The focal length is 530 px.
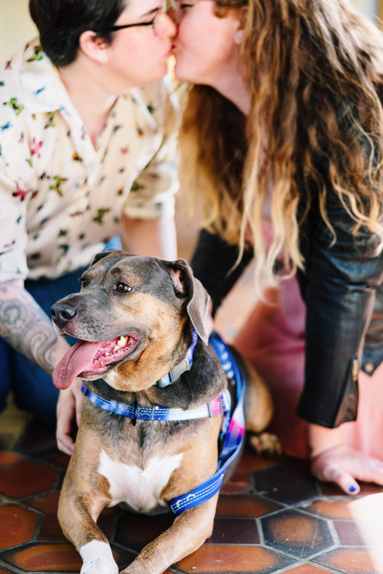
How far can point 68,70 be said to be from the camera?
2588 mm

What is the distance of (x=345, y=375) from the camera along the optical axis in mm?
2565

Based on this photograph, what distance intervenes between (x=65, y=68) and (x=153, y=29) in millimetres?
469

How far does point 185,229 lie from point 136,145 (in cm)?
450

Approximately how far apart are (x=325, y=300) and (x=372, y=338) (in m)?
0.53

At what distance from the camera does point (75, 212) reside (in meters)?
2.86

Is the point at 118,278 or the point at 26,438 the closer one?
the point at 118,278

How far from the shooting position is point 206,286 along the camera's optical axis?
3.18 meters

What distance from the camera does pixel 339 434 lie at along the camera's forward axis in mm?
2720

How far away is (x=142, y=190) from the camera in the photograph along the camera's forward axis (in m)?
3.35

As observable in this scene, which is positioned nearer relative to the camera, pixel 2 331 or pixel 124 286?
pixel 124 286

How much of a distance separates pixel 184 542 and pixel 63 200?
1774 millimetres

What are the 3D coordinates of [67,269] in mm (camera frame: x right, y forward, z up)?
(-748, 3171, 106)

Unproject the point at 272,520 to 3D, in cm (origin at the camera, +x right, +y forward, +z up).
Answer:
(35, 225, -100)

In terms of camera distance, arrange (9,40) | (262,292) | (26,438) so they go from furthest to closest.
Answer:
(9,40) → (262,292) → (26,438)

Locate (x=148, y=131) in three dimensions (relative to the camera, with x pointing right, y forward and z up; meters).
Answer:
(-0.25, 3.02, 0.89)

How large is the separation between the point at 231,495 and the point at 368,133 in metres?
1.79

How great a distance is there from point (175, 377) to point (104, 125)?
1.50m

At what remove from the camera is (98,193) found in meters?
2.94

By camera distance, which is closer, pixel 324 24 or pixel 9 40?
pixel 324 24

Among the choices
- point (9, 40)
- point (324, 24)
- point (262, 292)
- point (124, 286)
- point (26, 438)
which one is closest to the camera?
point (124, 286)

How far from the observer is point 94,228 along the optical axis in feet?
10.1

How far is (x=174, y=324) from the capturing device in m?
2.01
